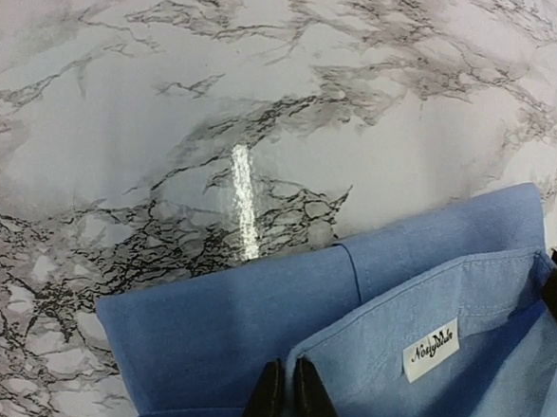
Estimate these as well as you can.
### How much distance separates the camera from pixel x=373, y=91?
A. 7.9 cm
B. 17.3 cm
B. 17.3 cm

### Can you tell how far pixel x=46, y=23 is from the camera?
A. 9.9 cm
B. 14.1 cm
B. 14.1 cm

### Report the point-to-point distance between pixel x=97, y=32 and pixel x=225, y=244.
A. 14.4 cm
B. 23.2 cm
A. 14.4 cm

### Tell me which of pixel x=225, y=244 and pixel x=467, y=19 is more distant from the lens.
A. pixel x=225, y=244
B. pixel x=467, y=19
B. pixel x=467, y=19

